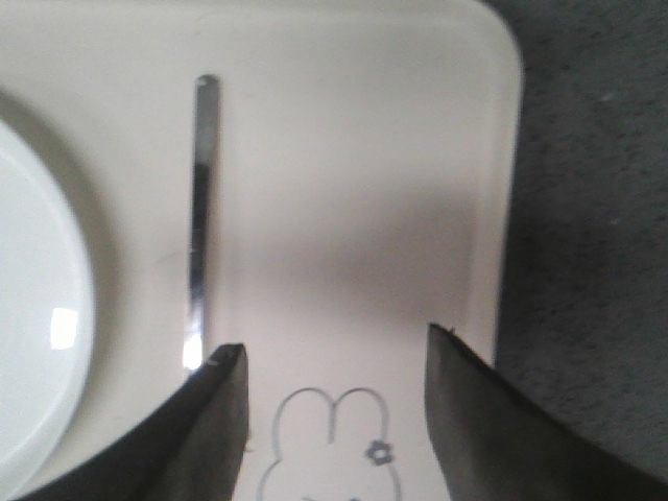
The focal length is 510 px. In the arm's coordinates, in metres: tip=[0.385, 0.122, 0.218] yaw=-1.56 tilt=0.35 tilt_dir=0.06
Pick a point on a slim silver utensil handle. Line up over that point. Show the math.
Slim silver utensil handle: at (207, 89)
Spot straight below the gripper: (346, 311)
Gap right in the picture ≈ -0.054 m
Gap up in the picture ≈ 0.094 m
Picture right, in the arm's axes = (cos(yaw), sin(yaw)) = (cos(-1.56), sin(-1.56)) = (0.011, -1.000)
Picture up, in the arm's axes = (-sin(yaw), cos(yaw)) = (1.000, 0.011)
Move = gap right × picture right + gap up × picture up = -0.054 × (0.011, -1.000) + 0.094 × (1.000, 0.011) = (0.093, 0.055) m
Target = tip + move = (0.385, 0.122) + (0.093, 0.055) = (0.478, 0.177) m
Distance to move = √(0.093² + 0.055²) = 0.108 m
Lined up before the move (within 0.02 m)? 0.108 ≥ 0.02, so no
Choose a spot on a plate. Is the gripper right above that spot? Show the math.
Plate: at (45, 270)
Spot straight below the gripper: (346, 311)
Gap right in the picture ≈ -0.123 m
Gap up in the picture ≈ 0.021 m
Picture right, in the arm's axes = (cos(yaw), sin(yaw)) = (cos(-1.56), sin(-1.56)) = (0.011, -1.000)
Picture up, in the arm's axes = (-sin(yaw), cos(yaw)) = (1.000, 0.011)
Move = gap right × picture right + gap up × picture up = -0.123 × (0.011, -1.000) + 0.021 × (1.000, 0.011) = (0.020, 0.123) m
Target = tip + move = (0.385, 0.122) + (0.020, 0.123) = (0.405, 0.245) m
Distance to move = √(0.020² + 0.123²) = 0.125 m
Lined up (within 0.02 m)? 0.125 ≥ 0.02, so no
